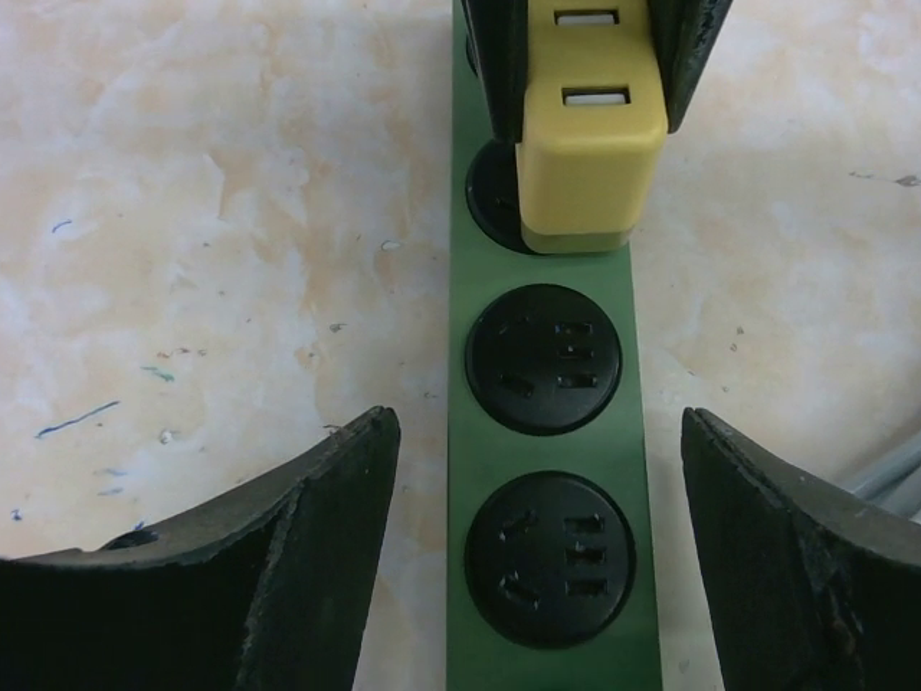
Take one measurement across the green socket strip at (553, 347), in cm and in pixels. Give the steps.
True size ≈ 4.5 cm
Endpoints: (449, 347), (636, 347)
Size in pixels = 636 - 449 = 187 px
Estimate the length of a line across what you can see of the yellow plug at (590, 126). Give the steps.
True size ≈ 2.6 cm
Endpoints: (524, 126), (667, 126)
Size in pixels = 667 - 524 = 143 px
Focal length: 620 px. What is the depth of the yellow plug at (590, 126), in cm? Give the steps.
Depth = focal length × true size / size in pixels = 620 × 2.6 / 143 = 11.3 cm
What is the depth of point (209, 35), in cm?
21.9
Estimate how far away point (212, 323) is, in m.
0.19
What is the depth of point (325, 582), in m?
0.10
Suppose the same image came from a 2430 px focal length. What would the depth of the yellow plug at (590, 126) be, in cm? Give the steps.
Depth = focal length × true size / size in pixels = 2430 × 2.6 / 143 = 44.2 cm
